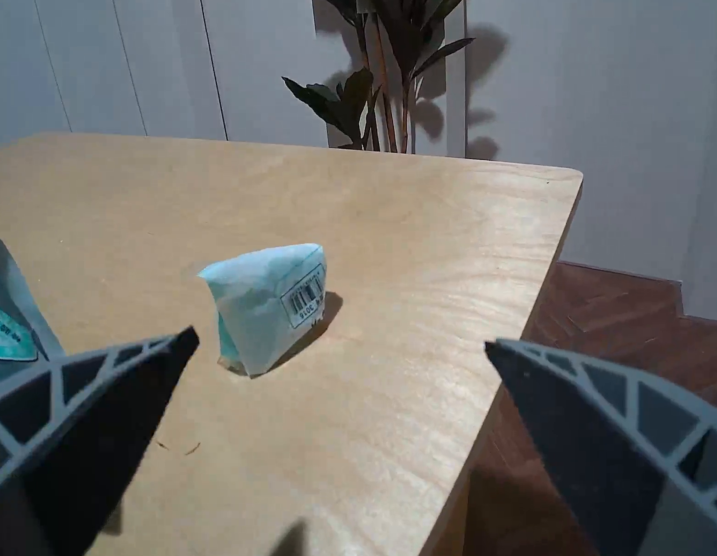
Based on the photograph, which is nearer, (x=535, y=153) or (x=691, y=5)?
(x=691, y=5)

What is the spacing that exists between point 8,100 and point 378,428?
2260mm

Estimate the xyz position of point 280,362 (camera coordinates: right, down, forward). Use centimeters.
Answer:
(-4.1, 4.6, 24.1)

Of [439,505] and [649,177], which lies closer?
[439,505]

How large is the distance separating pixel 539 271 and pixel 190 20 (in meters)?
2.20

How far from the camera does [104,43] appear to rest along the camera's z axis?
1.96m

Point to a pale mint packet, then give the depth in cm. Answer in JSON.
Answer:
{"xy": [272, 309], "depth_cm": 22.3}

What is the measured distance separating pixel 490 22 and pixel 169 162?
1.25 meters

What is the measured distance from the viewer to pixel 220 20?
6.247 feet

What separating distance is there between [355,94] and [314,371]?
1125mm

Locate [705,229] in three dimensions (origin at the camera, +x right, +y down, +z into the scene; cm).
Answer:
(100.6, -11.8, 120.2)

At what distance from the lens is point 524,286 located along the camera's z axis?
10.89 inches

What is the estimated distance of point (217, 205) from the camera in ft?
1.45

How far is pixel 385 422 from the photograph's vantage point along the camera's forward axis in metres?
0.20

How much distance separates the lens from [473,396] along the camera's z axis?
8.24 inches

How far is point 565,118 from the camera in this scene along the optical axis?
1.41m

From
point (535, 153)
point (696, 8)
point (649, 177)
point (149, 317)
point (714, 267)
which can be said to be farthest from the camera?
point (535, 153)

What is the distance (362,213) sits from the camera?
1.280ft
